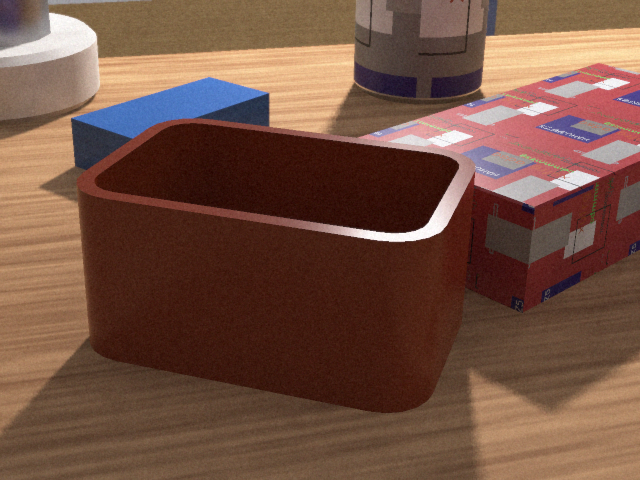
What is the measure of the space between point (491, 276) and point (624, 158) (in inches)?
2.83

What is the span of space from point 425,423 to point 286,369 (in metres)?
0.044

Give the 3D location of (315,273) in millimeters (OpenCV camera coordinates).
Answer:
(-1, 9, 292)

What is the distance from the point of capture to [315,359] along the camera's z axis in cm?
30.4

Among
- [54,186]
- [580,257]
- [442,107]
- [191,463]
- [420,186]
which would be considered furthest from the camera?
[442,107]

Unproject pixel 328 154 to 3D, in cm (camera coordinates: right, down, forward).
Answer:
(0.3, -2.9, 35.7)

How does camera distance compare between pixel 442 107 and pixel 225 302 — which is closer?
pixel 225 302

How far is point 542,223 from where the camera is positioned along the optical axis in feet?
1.149

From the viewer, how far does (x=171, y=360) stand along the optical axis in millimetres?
321

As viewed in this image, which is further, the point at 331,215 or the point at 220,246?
the point at 331,215

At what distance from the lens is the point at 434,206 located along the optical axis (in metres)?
0.352

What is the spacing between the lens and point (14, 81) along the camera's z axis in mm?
519

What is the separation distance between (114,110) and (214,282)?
0.661ft

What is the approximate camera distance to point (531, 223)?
1.137ft

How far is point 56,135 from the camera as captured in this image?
517mm

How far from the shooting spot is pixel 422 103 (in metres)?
0.573

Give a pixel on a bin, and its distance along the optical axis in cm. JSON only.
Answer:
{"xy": [279, 272], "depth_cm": 29.6}

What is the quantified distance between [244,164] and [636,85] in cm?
20.6
